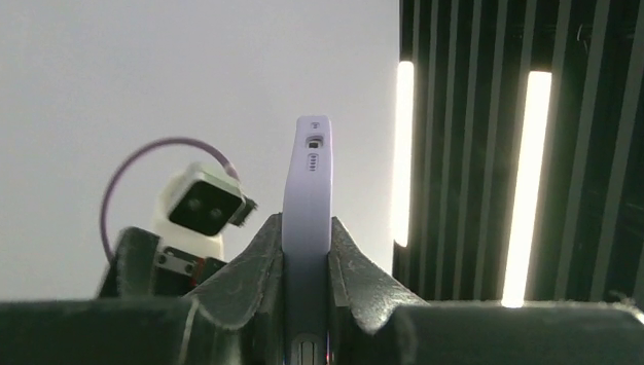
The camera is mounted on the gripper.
Query: At what distance from the camera does point 328,268 appear in inches?
Result: Approximately 4.0 inches
Query: From this vantage point, how far off is point 167,42 in inches?
Result: Approximately 27.8 inches
Query: Guess how far point 462,58 is from the lens. Report lengths in inches.
Result: Approximately 89.7 inches
